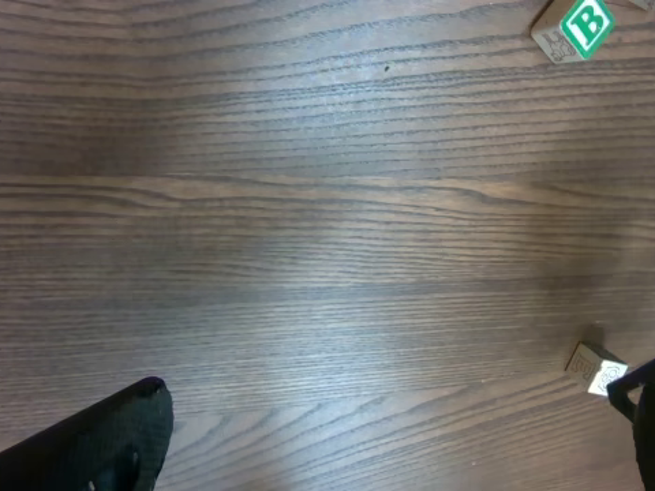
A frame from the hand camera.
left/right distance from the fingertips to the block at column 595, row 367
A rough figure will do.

Looks like 6 inches to the right.

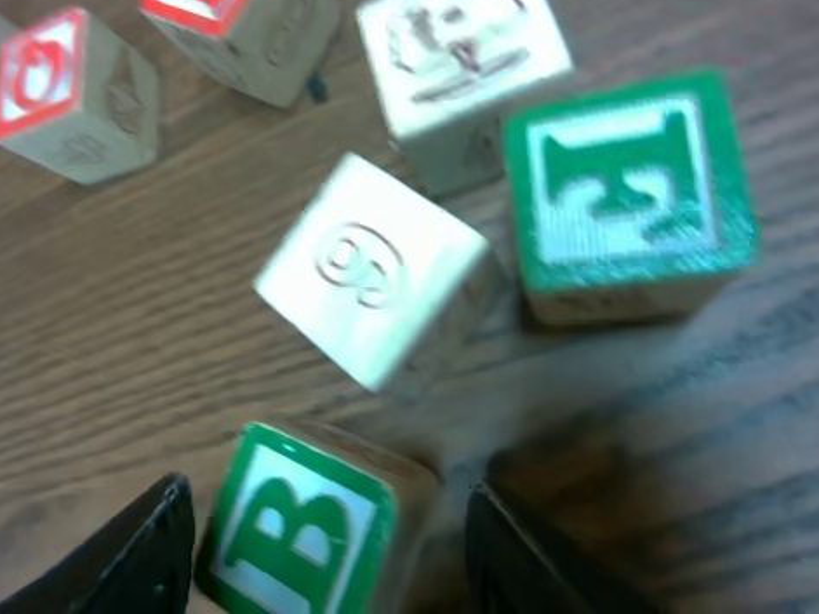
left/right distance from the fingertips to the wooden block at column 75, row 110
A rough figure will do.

Looks like 2 inches to the left.

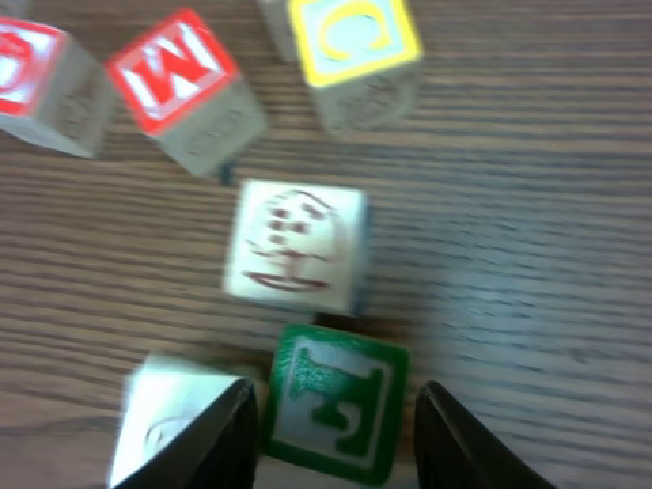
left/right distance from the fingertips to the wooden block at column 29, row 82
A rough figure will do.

Looks like 3 inches to the left.

